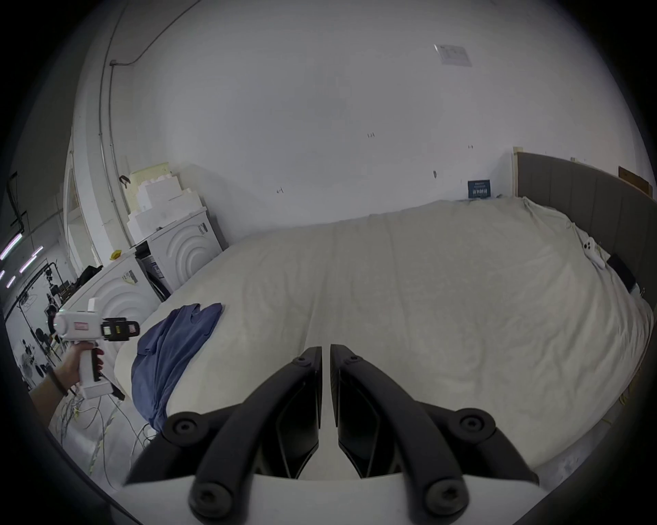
| the blue sign at (478, 188) camera range | 94.0 centimetres |
| the surface at (240, 146) depth estimate | 109.5 centimetres |
| distant one of the surface at (291, 300), the surface at (438, 359) | The surface at (291, 300) |
